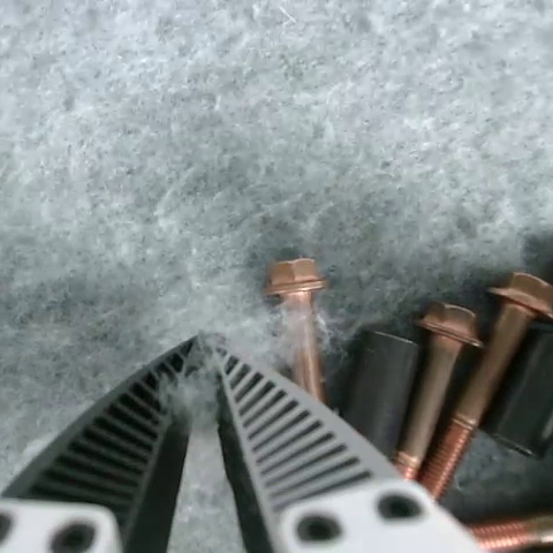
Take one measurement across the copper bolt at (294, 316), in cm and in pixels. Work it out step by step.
Actual span ≈ 3.4 cm
Opposite edges: (293, 372), (296, 259)
Span in pixels = √((296 − 293)² + (372 − 259)²) = 113 px
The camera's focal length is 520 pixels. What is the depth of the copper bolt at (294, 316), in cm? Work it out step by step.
Depth = focal length × actual span ÷ span in pixels = 520 × 3.4 ÷ 113 = 15.6 cm
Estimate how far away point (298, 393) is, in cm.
10.6
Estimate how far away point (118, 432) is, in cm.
9.9
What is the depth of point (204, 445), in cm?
15.6
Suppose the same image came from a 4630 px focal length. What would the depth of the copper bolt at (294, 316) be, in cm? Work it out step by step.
Depth = focal length × actual span ÷ span in pixels = 4630 × 3.4 ÷ 113 = 139.3 cm
